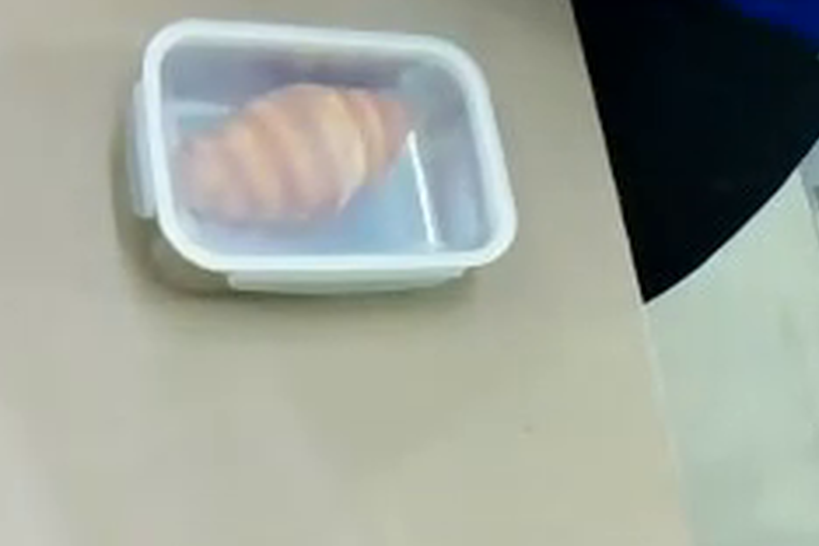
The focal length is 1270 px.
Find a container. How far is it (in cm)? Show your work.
Pixel: (428, 218)
Endpoints: (320, 29), (320, 292)
Size in pixels = 292 - 29 = 263 px
Real size: about 13.7 cm
Distance from the camera = focal length * real size / size in pixels = 1270 * 13.7 / 263 = 66.2 cm
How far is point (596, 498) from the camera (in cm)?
68.0
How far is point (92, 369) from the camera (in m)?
0.583
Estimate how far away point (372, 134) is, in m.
0.665
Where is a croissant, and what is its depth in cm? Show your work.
Pixel: (302, 148)
Endpoints: (270, 96), (322, 218)
Size in pixels = sqrt((322 - 270)^2 + (218 - 96)^2) = 133 px
Real size: about 6.8 cm
Distance from the camera = focal length * real size / size in pixels = 1270 * 6.8 / 133 = 64.9 cm
